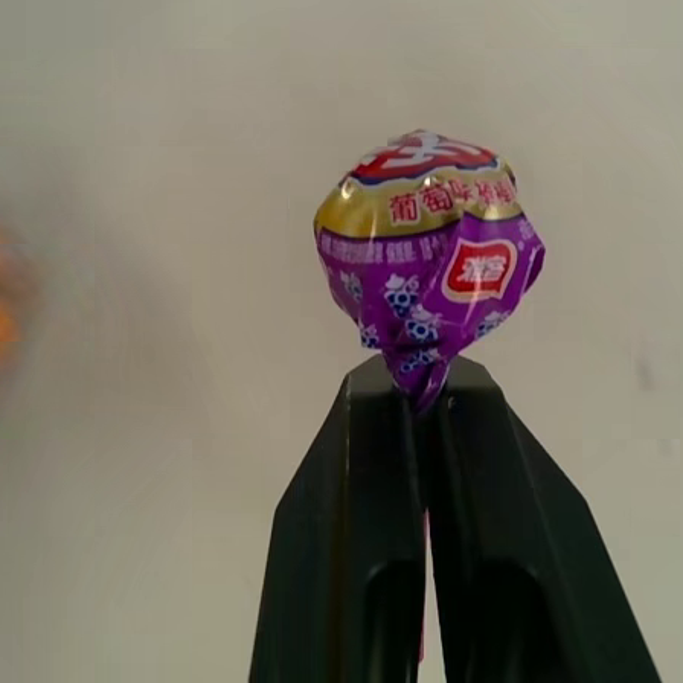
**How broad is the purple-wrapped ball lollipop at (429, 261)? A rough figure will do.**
About 0.03 m.

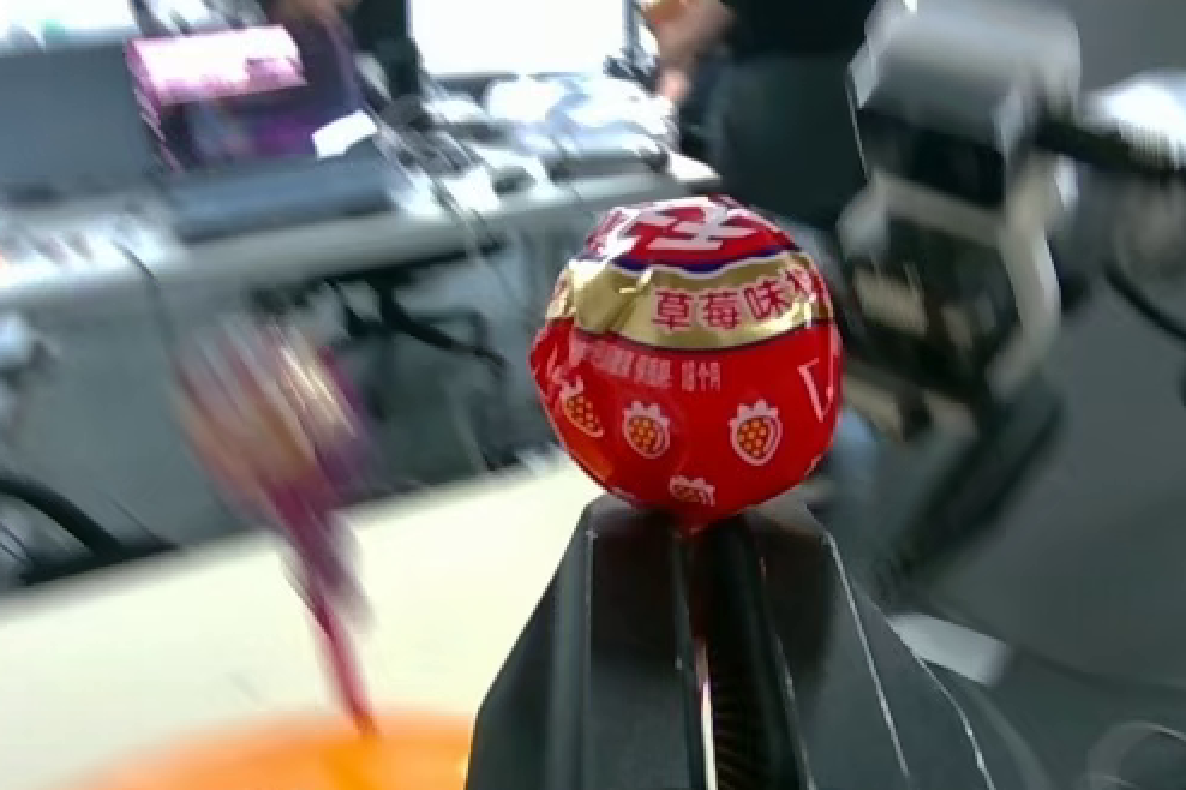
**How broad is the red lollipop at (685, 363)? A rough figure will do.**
About 0.03 m.

